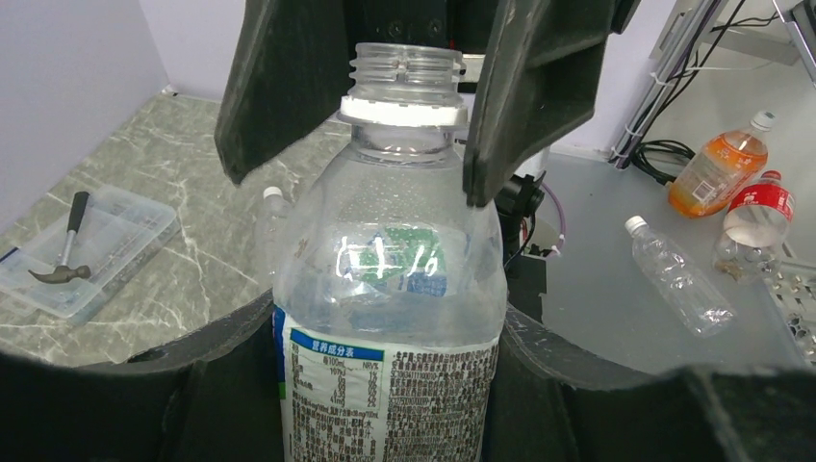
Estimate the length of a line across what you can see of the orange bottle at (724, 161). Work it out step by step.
Real span ≈ 9.2 cm
Endpoints: (705, 144), (746, 182)
Apparent span = sqrt((746 - 705)^2 + (182 - 144)^2) = 56 px
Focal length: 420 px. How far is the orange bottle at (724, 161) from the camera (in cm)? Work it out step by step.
Depth = focal length * real span / apparent span = 420 * 9.2 / 56 = 69.0 cm
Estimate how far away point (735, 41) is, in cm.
68.4
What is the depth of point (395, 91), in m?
0.090
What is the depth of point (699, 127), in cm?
99.1
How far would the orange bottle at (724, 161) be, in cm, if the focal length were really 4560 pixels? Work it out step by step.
Depth = focal length * real span / apparent span = 4560 * 9.2 / 56 = 749.1 cm
